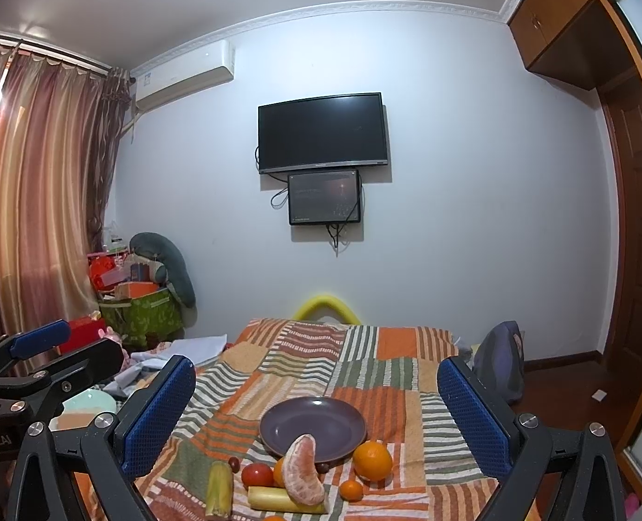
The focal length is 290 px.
i need the depth for pixel <221, 62>
1.46 m
Give the depth of pixel <387, 92> relative to the camera.
1.45 m
For pixel <130, 364> and pixel <544, 196>, whose distance to the camera is larger?
pixel <544, 196>
Estimate the camera's range to pixel <294, 487>.
0.27 m
How far is pixel <155, 120> from me, looking through this camera?
1.74 m
